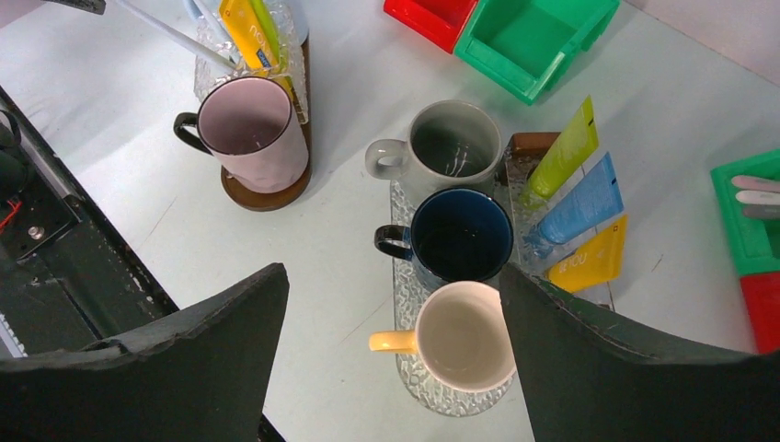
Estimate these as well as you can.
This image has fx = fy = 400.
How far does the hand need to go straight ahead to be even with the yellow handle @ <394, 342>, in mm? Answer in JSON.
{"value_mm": 37}

